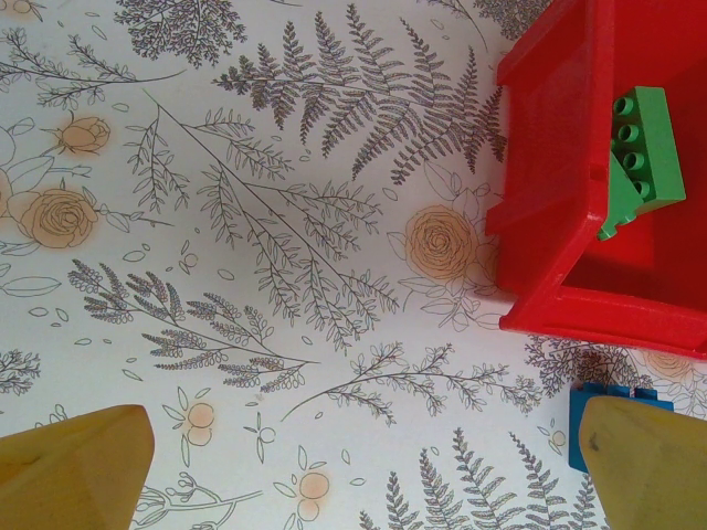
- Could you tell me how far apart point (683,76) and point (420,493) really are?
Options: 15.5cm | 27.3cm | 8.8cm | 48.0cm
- 27.3cm
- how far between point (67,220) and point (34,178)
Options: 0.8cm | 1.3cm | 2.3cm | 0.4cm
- 2.3cm
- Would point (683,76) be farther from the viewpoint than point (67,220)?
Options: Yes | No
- Yes
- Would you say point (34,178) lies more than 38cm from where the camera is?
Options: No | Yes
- No
